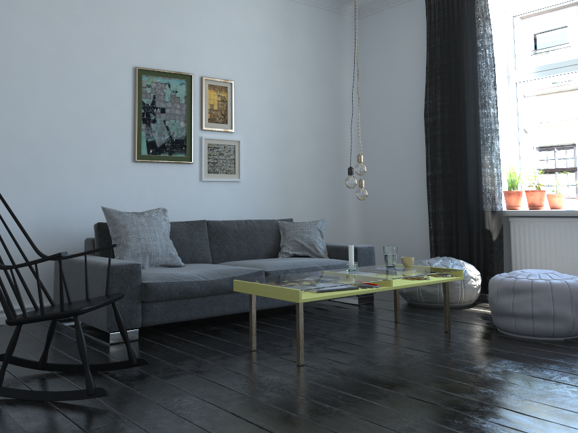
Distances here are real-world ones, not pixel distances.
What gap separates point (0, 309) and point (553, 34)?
5.22 m

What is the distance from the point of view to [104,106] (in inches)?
190

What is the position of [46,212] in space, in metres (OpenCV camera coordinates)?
(-1.85, -0.03, 4.57)

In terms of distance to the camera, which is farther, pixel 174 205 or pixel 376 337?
pixel 174 205

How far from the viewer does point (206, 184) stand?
5.45 meters

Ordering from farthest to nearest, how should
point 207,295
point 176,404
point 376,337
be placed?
point 207,295 → point 376,337 → point 176,404

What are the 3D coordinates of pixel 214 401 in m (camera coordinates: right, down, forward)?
(-0.32, 0.78, 2.64)

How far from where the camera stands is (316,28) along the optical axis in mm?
6286

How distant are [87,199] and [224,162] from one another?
1.34m

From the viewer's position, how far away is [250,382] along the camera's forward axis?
2905 millimetres

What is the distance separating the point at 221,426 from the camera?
235 centimetres

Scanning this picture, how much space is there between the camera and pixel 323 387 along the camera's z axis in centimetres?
282

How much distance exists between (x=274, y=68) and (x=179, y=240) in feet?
7.06

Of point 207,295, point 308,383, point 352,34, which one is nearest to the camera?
point 308,383

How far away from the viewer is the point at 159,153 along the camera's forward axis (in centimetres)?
514

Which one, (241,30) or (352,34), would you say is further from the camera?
(352,34)

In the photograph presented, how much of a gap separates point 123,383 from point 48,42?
2892mm

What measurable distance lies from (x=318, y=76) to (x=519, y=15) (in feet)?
6.86

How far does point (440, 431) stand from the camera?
227 cm

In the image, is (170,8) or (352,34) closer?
(170,8)

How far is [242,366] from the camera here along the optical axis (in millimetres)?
3182

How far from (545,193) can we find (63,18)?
177 inches

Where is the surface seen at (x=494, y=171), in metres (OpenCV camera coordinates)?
(1.82, -0.40, 5.26)
